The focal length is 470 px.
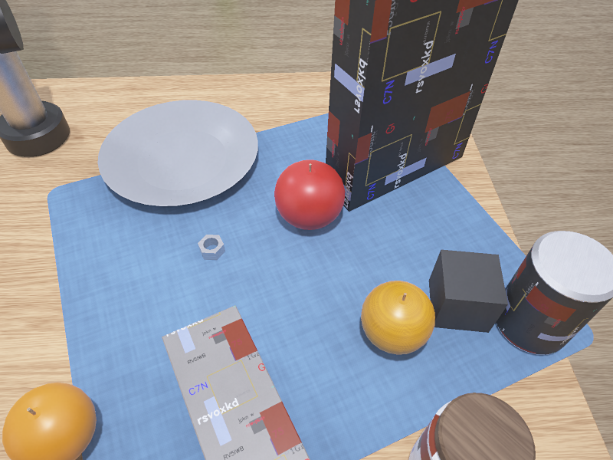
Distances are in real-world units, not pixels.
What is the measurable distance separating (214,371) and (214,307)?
0.12 metres

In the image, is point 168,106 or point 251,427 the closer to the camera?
point 251,427

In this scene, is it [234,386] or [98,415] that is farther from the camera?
[98,415]

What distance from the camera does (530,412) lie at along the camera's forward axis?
1.416ft

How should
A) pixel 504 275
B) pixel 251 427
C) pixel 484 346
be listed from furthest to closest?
1. pixel 504 275
2. pixel 484 346
3. pixel 251 427

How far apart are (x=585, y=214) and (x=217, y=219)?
4.428 feet

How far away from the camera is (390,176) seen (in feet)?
1.89

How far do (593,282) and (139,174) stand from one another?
51.7cm

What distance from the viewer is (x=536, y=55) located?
206.6cm

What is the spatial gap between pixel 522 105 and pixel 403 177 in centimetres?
149.9

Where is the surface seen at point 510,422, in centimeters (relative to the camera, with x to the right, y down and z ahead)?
(14.0, 13.2, 32.2)

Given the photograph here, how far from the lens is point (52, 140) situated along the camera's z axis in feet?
2.07

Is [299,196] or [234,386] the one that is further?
[299,196]

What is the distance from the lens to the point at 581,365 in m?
1.18

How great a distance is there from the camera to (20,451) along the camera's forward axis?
1.167 feet

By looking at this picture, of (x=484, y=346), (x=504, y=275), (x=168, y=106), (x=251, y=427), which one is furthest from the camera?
(x=168, y=106)

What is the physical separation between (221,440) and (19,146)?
1.606ft

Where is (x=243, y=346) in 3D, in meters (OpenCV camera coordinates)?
(-0.053, 0.098, 0.395)

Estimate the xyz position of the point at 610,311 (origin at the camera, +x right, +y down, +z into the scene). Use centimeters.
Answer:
(81.9, 22.0, 127.1)

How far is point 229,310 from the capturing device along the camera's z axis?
0.42 m

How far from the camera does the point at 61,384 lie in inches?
15.44

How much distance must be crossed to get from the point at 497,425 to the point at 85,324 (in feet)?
1.28

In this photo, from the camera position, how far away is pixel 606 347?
1206mm
